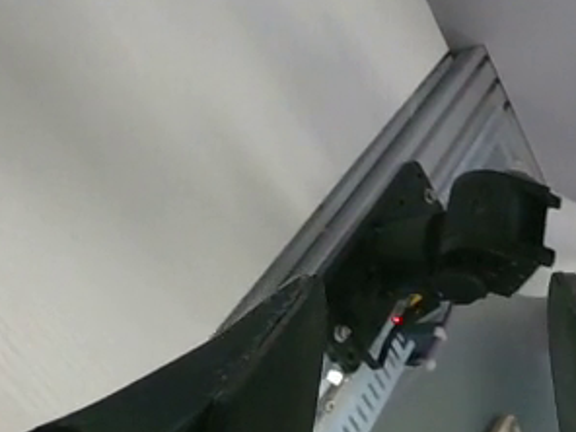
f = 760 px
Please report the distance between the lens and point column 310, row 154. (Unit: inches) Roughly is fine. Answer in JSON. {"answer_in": 23}
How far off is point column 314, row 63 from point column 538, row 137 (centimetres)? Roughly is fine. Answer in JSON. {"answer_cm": 37}
